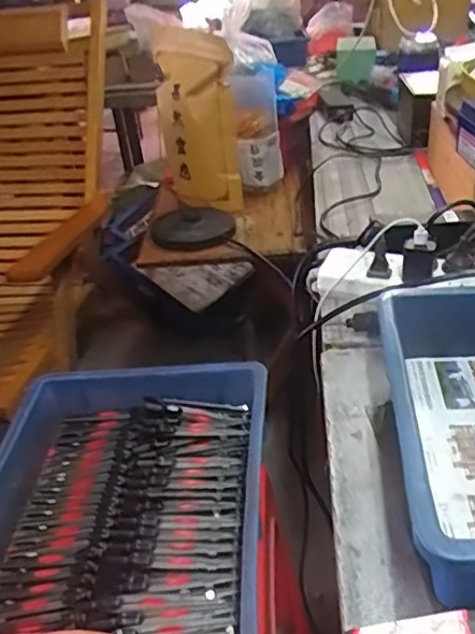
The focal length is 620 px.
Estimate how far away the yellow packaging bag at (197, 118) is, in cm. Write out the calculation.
Opposite edges: (190, 29), (203, 205)
Actual span ≈ 33.0 cm
Apparent span = √((203 − 190)² + (205 − 29)²) = 176 px
Depth = focal length × actual span ÷ apparent span = 620 × 33.0 ÷ 176 = 116.2 cm
